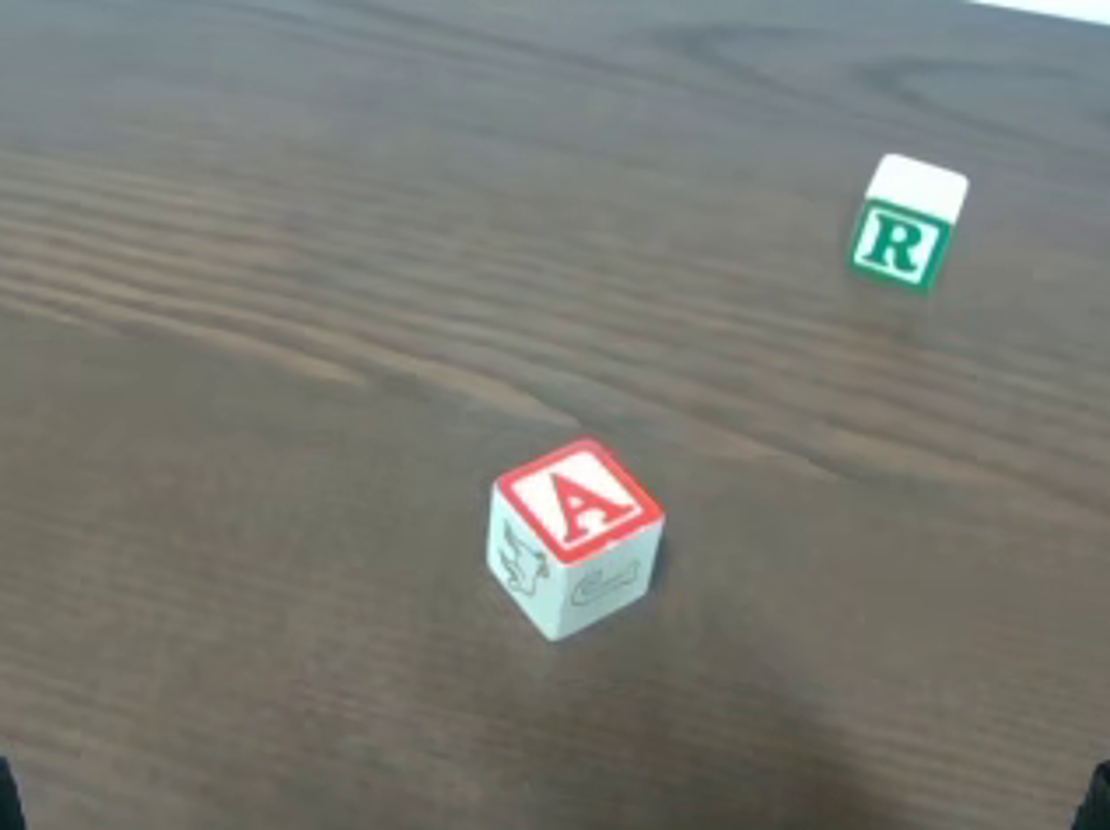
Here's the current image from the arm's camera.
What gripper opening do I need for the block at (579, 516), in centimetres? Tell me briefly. Around 4.1 cm across.
